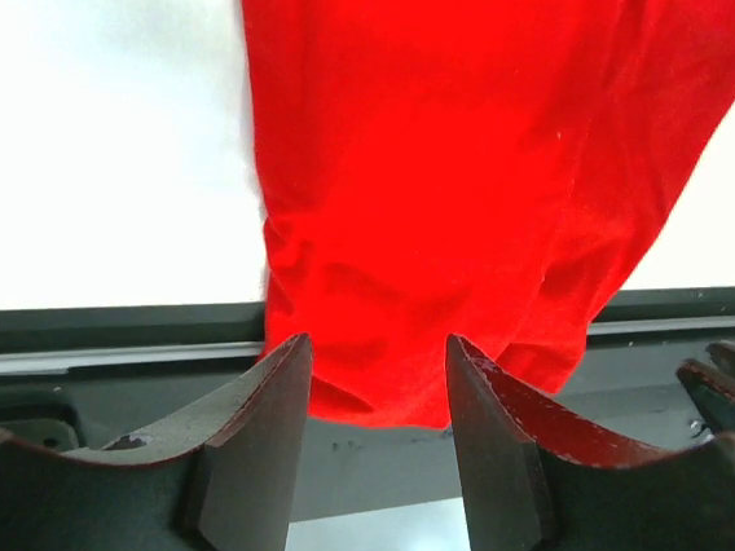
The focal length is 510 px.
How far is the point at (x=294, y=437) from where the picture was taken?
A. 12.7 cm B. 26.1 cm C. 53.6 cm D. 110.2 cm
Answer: A
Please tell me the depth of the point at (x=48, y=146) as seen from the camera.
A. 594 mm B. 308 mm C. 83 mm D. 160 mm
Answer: D
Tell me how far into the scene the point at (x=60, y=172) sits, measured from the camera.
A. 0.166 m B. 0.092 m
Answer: A
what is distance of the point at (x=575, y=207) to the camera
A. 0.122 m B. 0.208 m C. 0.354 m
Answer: B
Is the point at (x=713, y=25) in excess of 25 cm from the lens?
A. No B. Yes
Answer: A
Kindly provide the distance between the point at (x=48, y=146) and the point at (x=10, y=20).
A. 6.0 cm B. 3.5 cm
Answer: B
